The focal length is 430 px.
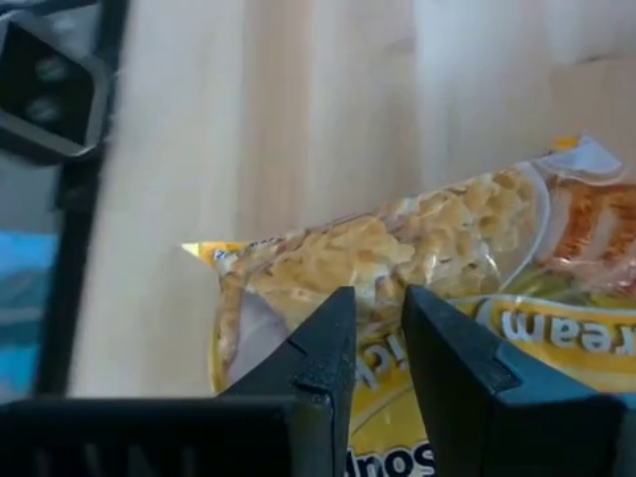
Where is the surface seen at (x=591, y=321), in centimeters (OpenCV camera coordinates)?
(6.4, 1.9, 9.6)

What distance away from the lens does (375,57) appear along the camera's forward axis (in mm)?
164

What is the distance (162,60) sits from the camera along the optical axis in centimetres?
19.8

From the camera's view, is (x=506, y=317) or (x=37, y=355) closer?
(x=506, y=317)

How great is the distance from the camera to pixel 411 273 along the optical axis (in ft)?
0.359

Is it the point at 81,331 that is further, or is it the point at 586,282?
the point at 81,331

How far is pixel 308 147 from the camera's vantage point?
0.165 m

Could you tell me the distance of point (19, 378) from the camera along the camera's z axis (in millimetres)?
183

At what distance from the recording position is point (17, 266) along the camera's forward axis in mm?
196

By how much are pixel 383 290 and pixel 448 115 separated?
2.94 inches

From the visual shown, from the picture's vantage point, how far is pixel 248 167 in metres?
0.171

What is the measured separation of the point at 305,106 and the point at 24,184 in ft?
0.450

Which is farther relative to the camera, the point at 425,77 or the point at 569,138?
the point at 425,77

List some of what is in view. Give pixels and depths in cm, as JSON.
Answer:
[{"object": "flat crinkly yellow packet", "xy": [484, 286], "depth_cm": 10.5}]

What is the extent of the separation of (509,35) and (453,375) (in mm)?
132

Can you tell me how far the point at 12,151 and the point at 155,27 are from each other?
0.272 feet

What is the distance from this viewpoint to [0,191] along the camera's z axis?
0.209 metres

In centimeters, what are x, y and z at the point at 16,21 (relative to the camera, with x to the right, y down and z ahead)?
(-10.9, -7.9, 16.3)
